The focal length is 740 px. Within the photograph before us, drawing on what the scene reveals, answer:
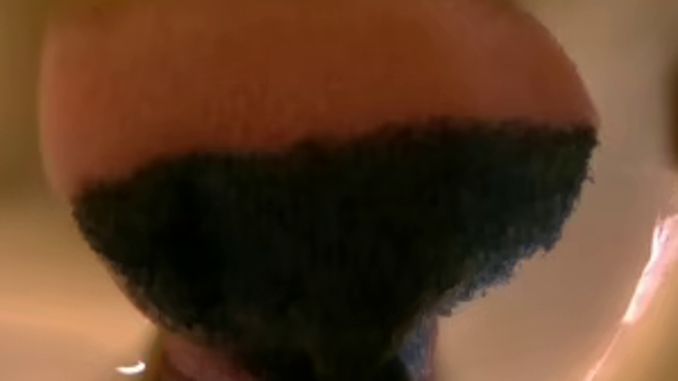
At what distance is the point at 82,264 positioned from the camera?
0.340ft

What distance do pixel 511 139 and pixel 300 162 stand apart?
0.077ft

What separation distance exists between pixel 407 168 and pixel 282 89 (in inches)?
0.60

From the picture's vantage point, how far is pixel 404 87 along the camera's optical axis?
78 millimetres

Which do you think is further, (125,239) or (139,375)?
(139,375)

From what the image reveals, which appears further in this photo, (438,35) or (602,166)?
(602,166)

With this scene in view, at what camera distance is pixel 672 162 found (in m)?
0.105

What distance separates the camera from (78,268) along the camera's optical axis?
0.342 feet

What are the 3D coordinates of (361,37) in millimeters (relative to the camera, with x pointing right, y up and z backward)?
(2, 17, -80)

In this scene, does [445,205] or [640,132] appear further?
[640,132]

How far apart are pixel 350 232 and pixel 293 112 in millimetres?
14

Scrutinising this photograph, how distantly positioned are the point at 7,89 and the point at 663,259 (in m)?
0.097

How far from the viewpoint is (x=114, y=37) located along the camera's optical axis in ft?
0.266

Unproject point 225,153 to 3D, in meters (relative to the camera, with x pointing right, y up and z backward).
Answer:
(-0.011, 0.004, -0.075)

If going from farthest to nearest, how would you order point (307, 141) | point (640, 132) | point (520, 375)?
point (520, 375) → point (640, 132) → point (307, 141)

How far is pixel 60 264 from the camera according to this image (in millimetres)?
104

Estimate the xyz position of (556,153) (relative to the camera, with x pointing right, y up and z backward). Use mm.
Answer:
(25, 4, -84)

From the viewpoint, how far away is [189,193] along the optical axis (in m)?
0.077

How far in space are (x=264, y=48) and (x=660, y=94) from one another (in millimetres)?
55

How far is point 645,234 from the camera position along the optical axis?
112 mm

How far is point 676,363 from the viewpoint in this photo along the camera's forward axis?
0.121 metres

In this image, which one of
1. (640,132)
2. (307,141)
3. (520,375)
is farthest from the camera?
(520,375)
